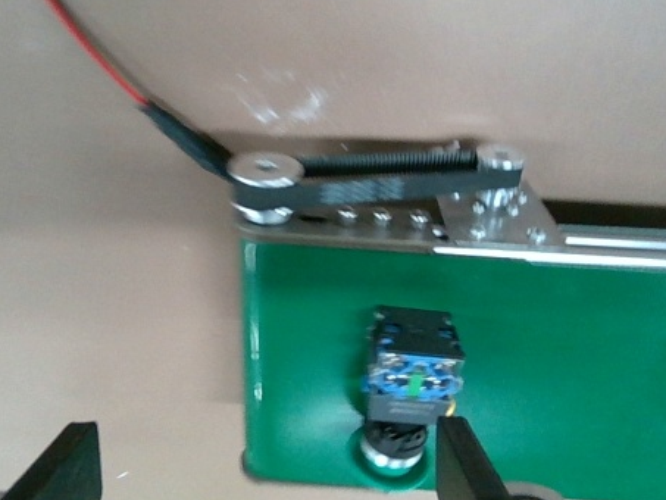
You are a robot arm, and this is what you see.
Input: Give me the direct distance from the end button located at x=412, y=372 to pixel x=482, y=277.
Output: 4.8 cm
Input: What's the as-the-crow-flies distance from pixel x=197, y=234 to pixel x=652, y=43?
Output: 23.6 cm
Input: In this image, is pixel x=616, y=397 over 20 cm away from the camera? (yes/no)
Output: yes
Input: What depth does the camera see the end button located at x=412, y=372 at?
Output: 23.5 cm
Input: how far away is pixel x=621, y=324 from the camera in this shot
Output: 24.7 cm
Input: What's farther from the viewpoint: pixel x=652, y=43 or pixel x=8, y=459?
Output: pixel x=8, y=459
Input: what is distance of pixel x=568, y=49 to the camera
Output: 25.3 cm
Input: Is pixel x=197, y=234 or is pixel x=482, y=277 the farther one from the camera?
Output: pixel x=197, y=234
